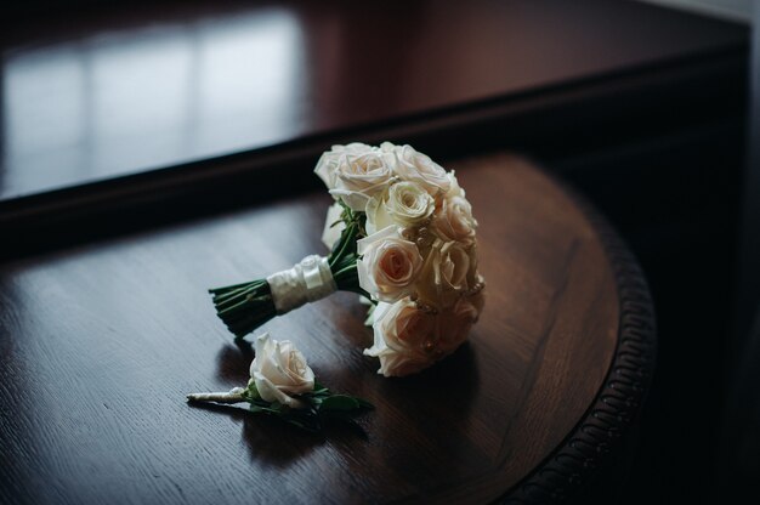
What would you say the width of the white rose near x=387, y=265 is? Roughly 6.2 cm
Would you mind estimating how wide the bridal bouquet near x=383, y=256 is? Roughly 20.8 cm
Give an estimate of the distance between the bridal bouquet near x=383, y=256 and the white ribbon wrap near x=301, y=283. Roughly 14.4 cm
